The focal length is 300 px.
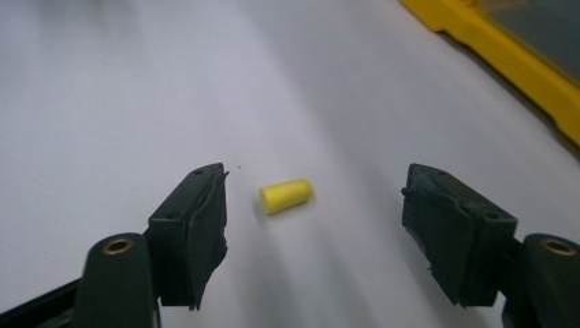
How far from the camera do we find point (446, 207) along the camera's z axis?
78 millimetres

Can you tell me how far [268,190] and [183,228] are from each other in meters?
0.069

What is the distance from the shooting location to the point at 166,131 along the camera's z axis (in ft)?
0.534

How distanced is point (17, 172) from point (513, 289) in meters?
0.197

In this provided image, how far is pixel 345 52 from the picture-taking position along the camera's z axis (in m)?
0.217

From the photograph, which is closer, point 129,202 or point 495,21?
point 129,202

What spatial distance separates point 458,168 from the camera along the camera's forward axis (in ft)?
0.535

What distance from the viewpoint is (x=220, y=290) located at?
0.390 ft

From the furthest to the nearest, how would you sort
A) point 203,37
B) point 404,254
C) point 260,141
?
1. point 203,37
2. point 260,141
3. point 404,254

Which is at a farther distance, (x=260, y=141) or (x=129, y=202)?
(x=260, y=141)

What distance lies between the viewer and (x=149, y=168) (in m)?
0.149

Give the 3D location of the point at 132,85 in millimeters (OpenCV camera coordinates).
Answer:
(-96, -48, 181)

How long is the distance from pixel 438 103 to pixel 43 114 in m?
0.235

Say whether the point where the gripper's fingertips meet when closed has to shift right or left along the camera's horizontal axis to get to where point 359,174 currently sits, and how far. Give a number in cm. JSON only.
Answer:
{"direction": "right", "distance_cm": 2.8}

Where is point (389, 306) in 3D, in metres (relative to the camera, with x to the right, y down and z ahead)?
(0.040, 0.058, 0.120)

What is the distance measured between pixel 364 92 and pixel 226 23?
0.119 meters

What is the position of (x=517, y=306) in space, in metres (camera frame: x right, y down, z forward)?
(0.048, 0.030, 0.062)

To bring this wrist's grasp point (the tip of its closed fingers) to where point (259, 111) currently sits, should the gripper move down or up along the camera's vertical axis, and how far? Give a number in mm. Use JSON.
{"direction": "up", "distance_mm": 38}

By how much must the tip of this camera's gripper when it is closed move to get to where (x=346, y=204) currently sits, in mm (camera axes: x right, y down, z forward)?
(19, 13, 33)

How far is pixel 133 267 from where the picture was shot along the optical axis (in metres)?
0.057

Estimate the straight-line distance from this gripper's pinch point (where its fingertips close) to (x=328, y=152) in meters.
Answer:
0.053

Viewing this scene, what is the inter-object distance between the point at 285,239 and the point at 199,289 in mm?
65

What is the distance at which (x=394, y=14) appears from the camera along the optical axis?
25.2 cm

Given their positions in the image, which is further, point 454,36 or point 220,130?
point 454,36

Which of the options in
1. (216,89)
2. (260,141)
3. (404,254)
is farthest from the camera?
(216,89)

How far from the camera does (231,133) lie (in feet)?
0.543

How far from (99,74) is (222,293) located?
15.6 cm
